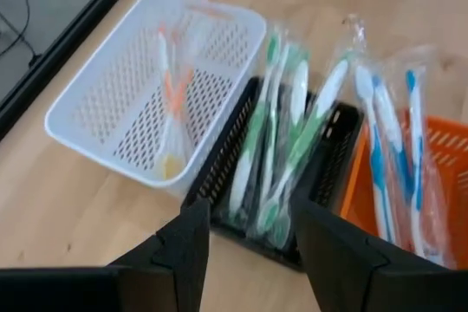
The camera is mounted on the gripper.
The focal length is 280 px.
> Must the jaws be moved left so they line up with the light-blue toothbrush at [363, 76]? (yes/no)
no
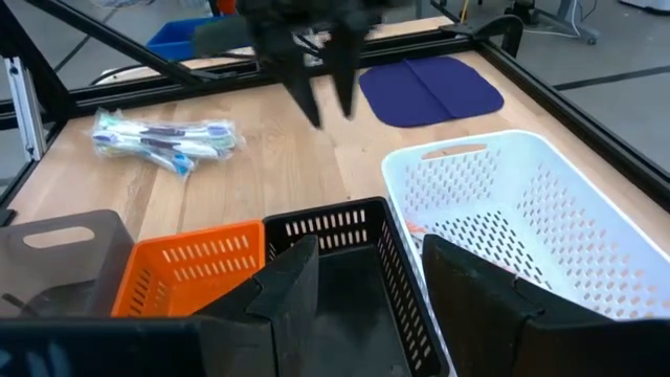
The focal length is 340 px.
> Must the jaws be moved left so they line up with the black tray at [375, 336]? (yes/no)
no
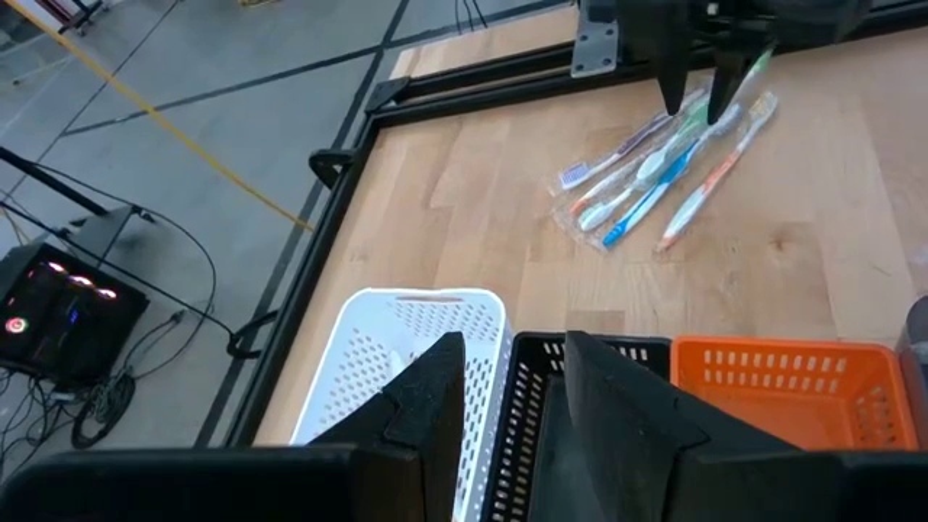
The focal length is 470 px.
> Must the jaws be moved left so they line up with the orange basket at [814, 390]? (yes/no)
no
